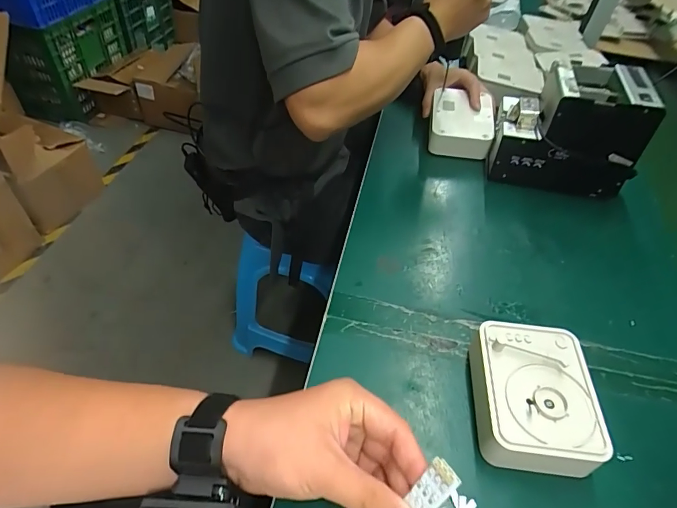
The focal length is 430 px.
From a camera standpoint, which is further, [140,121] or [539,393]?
[140,121]

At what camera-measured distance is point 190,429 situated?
0.935ft

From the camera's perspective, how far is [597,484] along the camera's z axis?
367 mm

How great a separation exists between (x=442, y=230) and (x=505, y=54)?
48.0 centimetres

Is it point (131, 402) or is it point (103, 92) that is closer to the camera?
point (131, 402)

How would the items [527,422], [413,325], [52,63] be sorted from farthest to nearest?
[52,63] > [413,325] > [527,422]

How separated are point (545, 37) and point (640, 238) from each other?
524 mm

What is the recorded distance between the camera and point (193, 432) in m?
0.28

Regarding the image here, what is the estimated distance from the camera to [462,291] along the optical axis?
1.665ft

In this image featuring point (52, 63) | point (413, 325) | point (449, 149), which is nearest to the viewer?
point (413, 325)

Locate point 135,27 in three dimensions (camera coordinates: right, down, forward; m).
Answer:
(-0.987, -1.098, 2.074)

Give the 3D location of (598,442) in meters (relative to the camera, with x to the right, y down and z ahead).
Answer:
(0.212, 0.154, 0.347)

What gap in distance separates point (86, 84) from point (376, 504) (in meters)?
2.05

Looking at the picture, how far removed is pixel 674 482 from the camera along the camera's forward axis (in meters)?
0.37

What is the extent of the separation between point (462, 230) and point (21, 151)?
138.0 cm

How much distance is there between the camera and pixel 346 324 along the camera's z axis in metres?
0.47

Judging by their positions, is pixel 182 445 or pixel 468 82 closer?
pixel 182 445

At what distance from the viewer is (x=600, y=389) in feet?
1.40

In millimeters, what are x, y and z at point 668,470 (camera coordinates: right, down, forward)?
(292, 191, 377)

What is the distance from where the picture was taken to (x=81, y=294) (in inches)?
54.40

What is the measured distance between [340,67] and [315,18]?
0.06 metres

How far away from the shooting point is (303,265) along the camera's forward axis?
0.88 meters

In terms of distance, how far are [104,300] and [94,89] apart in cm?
96.9
